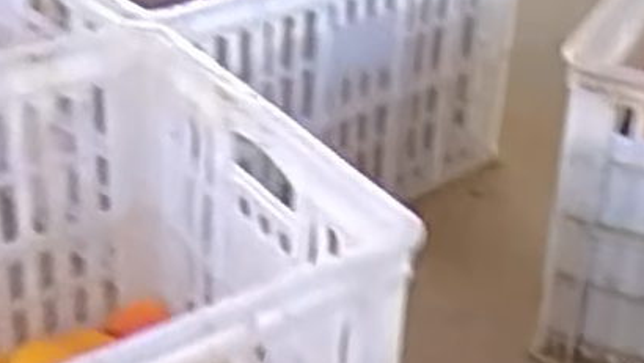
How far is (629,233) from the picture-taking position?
93.7 centimetres

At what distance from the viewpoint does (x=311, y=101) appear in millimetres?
1125

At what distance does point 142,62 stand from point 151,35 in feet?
0.116

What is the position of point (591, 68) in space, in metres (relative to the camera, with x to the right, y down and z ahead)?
(0.213, -0.089, 0.882)

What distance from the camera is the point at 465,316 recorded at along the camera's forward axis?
1054 mm

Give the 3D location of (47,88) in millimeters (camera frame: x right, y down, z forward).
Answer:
(-196, -68, 849)

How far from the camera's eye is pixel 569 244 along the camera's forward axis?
97.7cm

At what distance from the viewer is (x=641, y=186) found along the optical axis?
0.907 meters

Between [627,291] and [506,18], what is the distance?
0.411 metres

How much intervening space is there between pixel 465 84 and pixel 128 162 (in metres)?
0.468

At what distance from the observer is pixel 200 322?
591 millimetres

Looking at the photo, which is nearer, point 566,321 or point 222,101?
point 222,101

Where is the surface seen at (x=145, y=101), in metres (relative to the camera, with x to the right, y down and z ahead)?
(-0.141, -0.065, 0.941)

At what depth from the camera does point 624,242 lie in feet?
3.099

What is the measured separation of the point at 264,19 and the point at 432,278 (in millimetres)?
294

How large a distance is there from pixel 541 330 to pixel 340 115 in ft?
0.959

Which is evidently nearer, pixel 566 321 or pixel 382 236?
pixel 382 236

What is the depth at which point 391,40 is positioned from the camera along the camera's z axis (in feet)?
3.789

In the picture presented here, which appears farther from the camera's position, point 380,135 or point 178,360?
point 380,135

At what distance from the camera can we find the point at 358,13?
1.101 metres

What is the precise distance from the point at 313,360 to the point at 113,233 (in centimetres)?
39.5

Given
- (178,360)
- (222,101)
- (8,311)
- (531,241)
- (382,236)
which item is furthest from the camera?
(531,241)

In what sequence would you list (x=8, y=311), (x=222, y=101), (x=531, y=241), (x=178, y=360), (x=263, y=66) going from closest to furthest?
(x=178, y=360) < (x=222, y=101) < (x=8, y=311) < (x=263, y=66) < (x=531, y=241)
